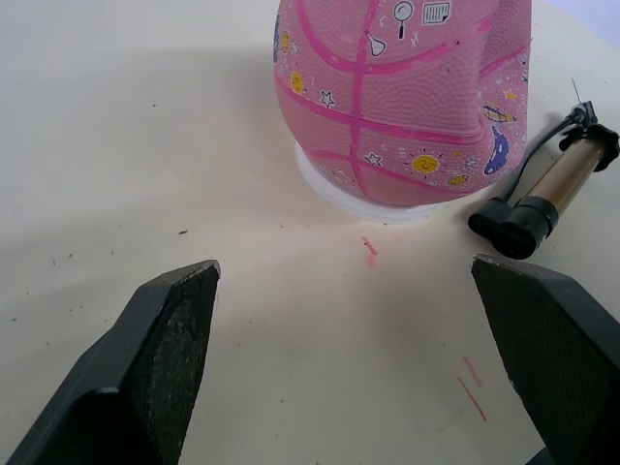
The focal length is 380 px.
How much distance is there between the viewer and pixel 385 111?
0.169 metres

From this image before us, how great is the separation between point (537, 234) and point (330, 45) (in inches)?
7.67

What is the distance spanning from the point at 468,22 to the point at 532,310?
13.3 cm

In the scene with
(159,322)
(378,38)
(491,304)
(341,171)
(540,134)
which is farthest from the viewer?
(540,134)

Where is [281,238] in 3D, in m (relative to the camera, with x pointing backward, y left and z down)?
(-0.234, 0.017, 0.005)

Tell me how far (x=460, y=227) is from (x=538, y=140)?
18.9cm

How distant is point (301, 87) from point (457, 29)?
0.075 metres

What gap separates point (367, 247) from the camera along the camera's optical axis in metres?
0.246

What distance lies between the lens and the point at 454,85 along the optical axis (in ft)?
0.527

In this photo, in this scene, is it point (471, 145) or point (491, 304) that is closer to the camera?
point (491, 304)

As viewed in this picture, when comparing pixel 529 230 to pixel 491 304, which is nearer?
pixel 491 304

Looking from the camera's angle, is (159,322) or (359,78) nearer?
(159,322)

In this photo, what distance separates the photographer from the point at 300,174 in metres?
0.273

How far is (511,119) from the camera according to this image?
0.746 ft

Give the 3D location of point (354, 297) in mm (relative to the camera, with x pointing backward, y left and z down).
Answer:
(-219, -25, 38)

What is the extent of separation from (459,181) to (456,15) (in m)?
0.074

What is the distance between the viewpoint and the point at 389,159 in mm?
184

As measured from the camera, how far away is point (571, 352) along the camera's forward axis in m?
0.065

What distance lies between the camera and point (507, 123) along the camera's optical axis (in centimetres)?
22.2

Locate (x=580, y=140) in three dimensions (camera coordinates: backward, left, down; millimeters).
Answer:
(-355, -255, -85)

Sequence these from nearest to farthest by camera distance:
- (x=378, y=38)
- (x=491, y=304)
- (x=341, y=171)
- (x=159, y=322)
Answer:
(x=159, y=322)
(x=491, y=304)
(x=378, y=38)
(x=341, y=171)

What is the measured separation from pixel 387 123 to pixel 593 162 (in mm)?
275

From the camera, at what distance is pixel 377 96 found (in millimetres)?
167
